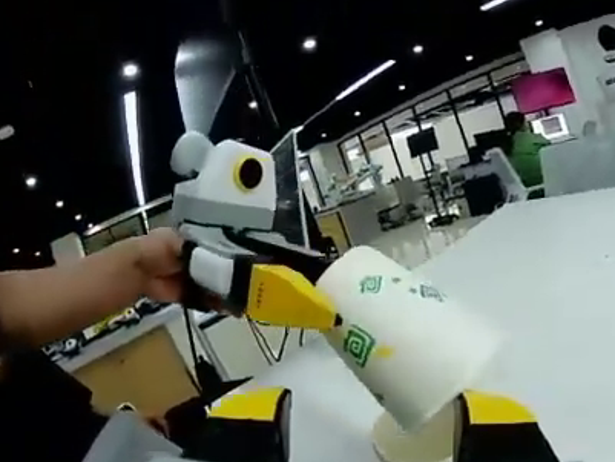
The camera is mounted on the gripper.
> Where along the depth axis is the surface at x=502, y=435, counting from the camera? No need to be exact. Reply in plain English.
Looks like 63 millimetres.
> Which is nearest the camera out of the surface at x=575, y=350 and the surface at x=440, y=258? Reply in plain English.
Should be the surface at x=575, y=350.
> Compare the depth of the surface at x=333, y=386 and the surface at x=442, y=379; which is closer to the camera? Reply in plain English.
The surface at x=442, y=379 is closer.
